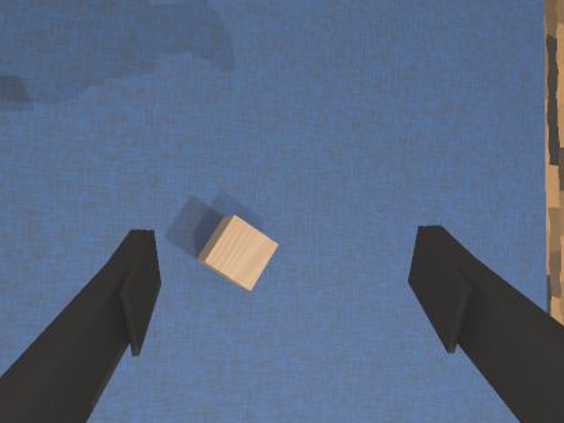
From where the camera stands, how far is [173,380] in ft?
1.130

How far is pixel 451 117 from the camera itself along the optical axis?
464 millimetres

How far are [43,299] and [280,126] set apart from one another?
25.3cm

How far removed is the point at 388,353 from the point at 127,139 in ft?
1.038

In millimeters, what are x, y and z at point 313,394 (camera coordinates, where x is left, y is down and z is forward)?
(-28, 169, 387)

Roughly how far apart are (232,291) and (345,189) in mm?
148

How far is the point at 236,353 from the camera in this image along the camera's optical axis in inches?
14.36

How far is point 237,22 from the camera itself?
15.29 inches

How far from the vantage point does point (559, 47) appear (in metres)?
1.813

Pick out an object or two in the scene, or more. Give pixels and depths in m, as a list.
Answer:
- cube (237,251): 0.327 m

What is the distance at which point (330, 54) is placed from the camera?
41.9cm

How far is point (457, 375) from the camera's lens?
0.442 m

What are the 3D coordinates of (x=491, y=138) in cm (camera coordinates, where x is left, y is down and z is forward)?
(-22.9, -8.0, 48.0)

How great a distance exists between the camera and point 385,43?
0.442m
